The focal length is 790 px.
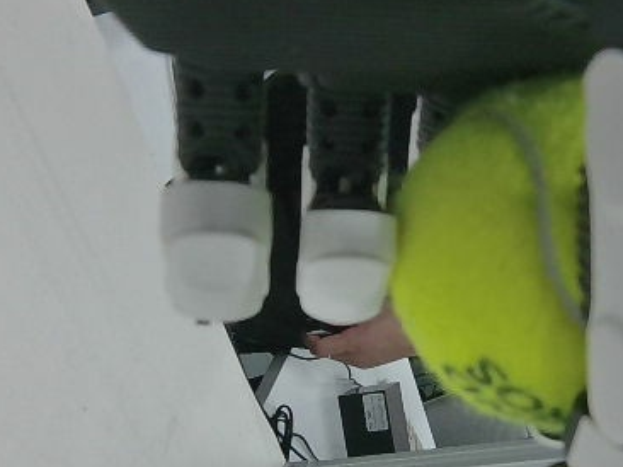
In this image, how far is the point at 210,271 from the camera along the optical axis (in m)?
0.129

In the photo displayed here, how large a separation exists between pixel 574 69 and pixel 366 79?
27 millimetres

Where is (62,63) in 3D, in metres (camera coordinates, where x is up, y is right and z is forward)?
(0.104, -0.154, 0.507)

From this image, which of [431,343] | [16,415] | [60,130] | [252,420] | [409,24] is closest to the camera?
[409,24]

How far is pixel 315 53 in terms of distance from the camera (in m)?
0.097

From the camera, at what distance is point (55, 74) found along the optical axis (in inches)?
19.68

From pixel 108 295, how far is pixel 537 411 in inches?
16.89

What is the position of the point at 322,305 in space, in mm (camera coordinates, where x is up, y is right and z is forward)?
(-12, 2, 135)

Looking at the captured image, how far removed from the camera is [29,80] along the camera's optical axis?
0.478 m

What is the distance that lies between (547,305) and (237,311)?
0.173 feet

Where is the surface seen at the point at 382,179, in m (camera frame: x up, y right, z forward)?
(0.009, 0.012, 0.136)

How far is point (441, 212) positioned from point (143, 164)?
47.8 centimetres

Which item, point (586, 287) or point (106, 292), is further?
point (106, 292)

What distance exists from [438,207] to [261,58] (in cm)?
3.4

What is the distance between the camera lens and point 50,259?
46.4 centimetres

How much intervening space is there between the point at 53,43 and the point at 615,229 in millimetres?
477

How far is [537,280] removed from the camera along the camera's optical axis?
10.4 centimetres

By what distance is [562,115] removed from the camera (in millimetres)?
99

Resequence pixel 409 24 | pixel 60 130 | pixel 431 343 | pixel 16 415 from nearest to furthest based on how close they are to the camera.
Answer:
1. pixel 409 24
2. pixel 431 343
3. pixel 16 415
4. pixel 60 130

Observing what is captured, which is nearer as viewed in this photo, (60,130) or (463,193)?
(463,193)

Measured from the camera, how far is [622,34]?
2.93 inches

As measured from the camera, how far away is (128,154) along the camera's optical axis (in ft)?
1.817
